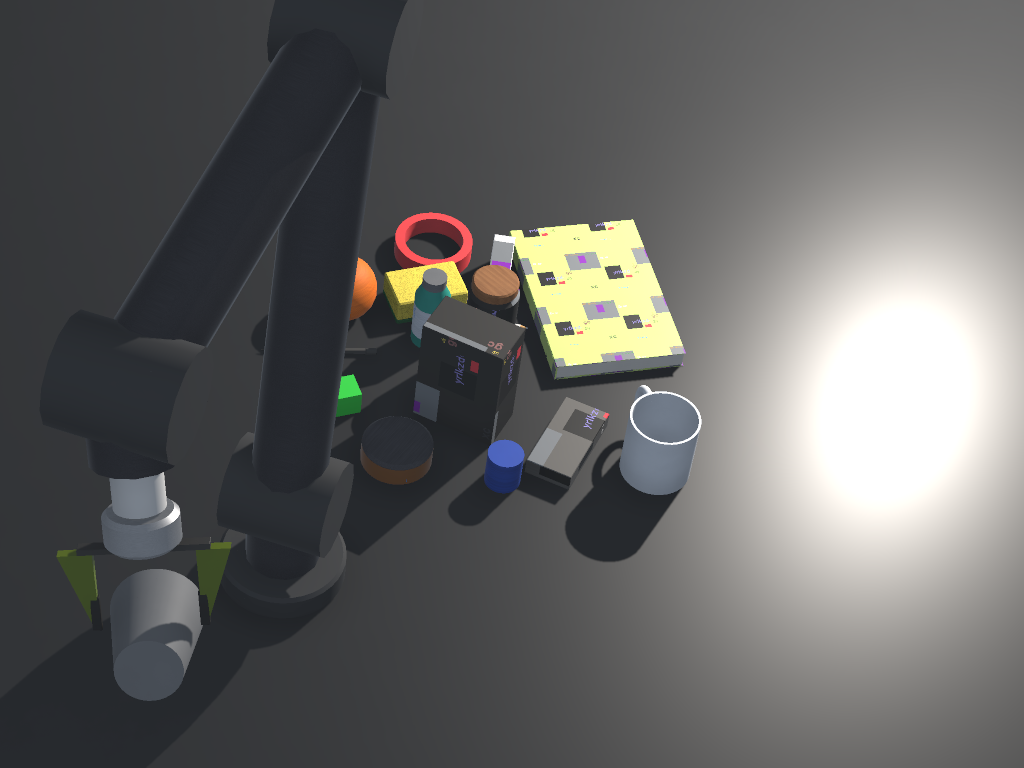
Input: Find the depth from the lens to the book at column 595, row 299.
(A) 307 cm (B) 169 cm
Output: A
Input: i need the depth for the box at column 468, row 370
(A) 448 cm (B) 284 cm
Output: B
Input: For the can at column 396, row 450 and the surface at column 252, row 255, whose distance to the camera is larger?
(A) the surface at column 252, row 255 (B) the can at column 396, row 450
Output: B
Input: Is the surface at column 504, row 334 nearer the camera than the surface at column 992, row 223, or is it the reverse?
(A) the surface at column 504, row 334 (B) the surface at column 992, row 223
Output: A
